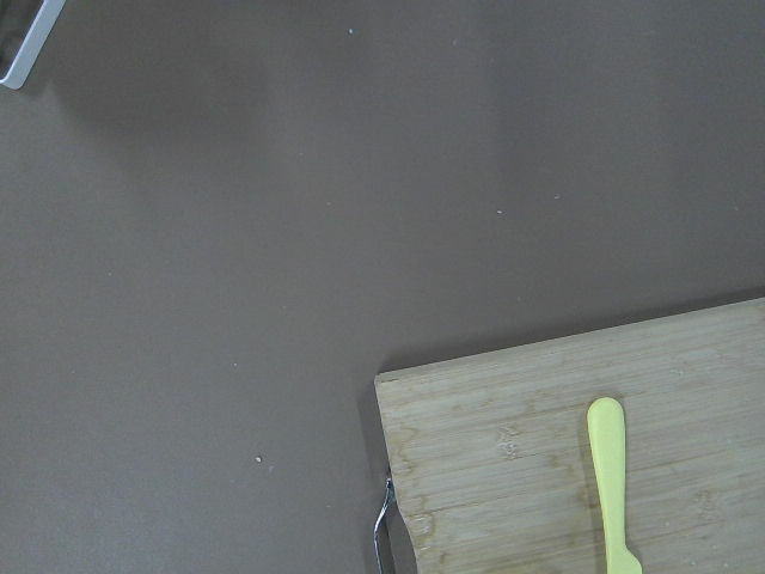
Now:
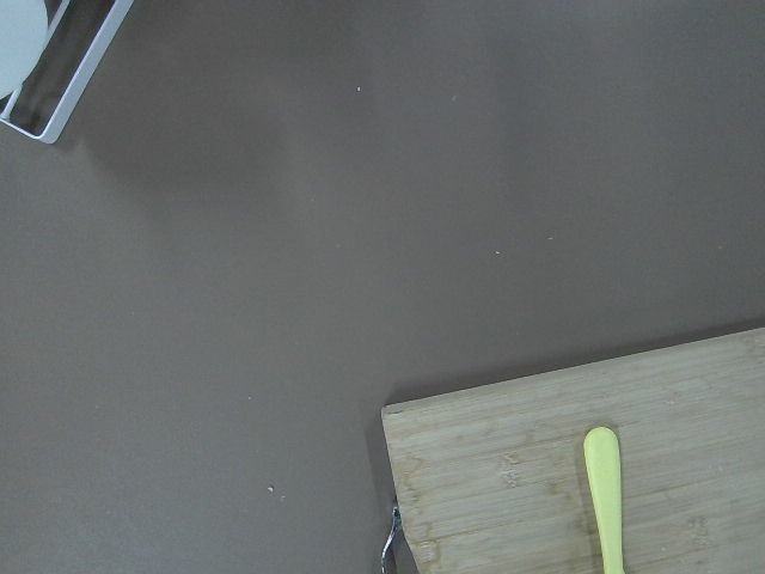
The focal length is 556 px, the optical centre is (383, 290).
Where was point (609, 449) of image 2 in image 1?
[613, 420]
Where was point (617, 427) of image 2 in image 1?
[623, 398]
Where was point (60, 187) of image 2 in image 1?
[27, 136]
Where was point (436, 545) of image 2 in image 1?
[431, 518]
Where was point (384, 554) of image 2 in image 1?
[376, 527]
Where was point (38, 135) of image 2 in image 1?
[2, 79]
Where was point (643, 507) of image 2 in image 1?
[648, 481]
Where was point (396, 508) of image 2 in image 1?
[389, 480]
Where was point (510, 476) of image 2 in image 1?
[510, 448]
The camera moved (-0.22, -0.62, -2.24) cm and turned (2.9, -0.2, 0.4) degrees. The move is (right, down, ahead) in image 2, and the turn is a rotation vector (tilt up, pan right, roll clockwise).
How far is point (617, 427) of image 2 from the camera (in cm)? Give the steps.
Same point in image 1: (623, 398)
Lens distortion: small
With the camera's turn undone = (623, 398) rotated by (-2.9, 0.2, -0.4) degrees = (629, 426)
Parallax in x = 629 − 617 = 12 px
Pixels from centre = 629 − 383 = 246 px
Depth = (focal length × move right − pixels from centre × move ahead) ÷ parallax = (556 × (-0.22) − 246 × (-2.24)) ÷ 12 = (-122.32 − (-551.04)) ÷ 12 = 428.72 ÷ 12 = 35.7 cm
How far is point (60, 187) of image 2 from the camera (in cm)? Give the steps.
Same point in image 1: (27, 136)
Lens distortion: small
With the camera's turn undone = (27, 136) rotated by (-2.9, 0.2, -0.4) degrees = (33, 169)
Parallax in x = 33 − 60 = -27 px
Pixels from centre = 33 − 383 = -350 px
Depth = (focal length × move right − pixels from centre × move ahead) ÷ parallax = (556 × (-0.22) − (-350) × (-2.24)) ÷ (-27) = (-122.32 − 784) ÷ (-27) = -906.32 ÷ (-27) = 33.6 cm
